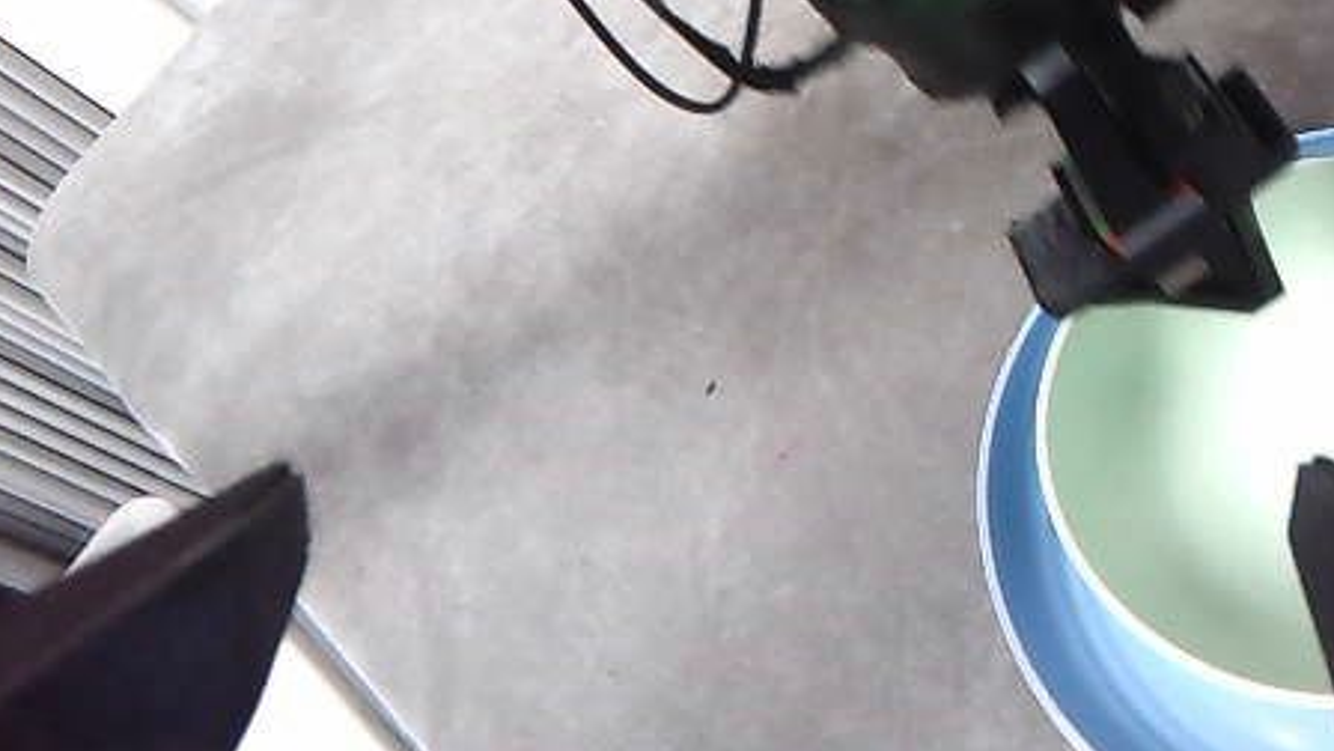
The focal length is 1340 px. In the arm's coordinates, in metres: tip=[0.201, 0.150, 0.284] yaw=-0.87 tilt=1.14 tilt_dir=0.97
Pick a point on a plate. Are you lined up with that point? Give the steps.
Plate: at (1073, 660)
Going straight down, the gripper lands: below the image
Offset right in the image ≈ -0.053 m
Offset up in the image ≈ 0.076 m
Image right, in the arm's axes = (cos(yaw), sin(yaw)) = (cos(-0.87), sin(-0.87)) = (0.645, -0.764)
Image up, in the arm's axes = (-sin(yaw), cos(yaw)) = (0.764, 0.645)
Move = offset right × image right + offset up × image up = -0.053 × (0.645, -0.764) + 0.076 × (0.764, 0.645) = (0.024, 0.090) m
New position = tip + move = (0.201, 0.150) + (0.024, 0.090) = (0.225, 0.240) m
Distance to move = √(0.024² + 0.090²) = 0.093 m
Lined up (within 0.02 m)? 0.093 ≥ 0.02, so no
